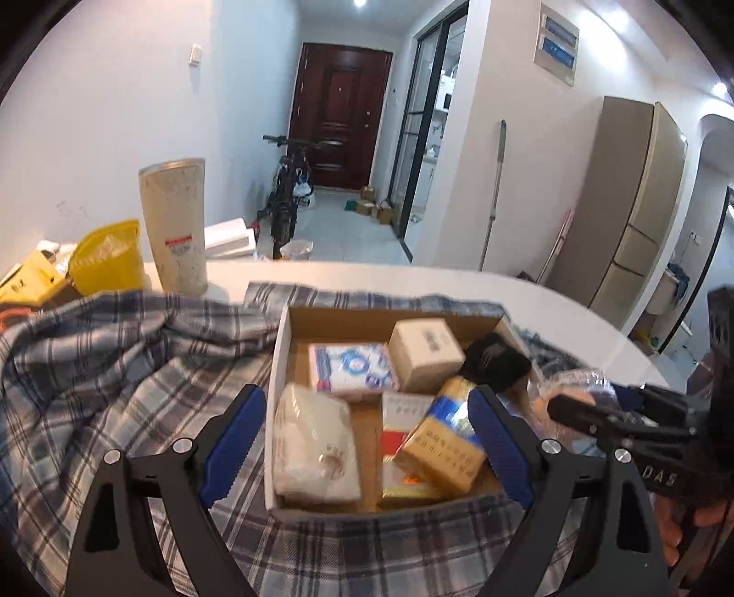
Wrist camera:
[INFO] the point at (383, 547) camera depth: 135 millimeters.
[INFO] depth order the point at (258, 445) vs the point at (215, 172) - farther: The point at (215, 172).
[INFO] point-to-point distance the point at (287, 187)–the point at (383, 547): 2322 millimeters.
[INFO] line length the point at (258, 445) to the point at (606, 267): 1825 millimeters.
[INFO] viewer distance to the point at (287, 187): 2054 millimeters.
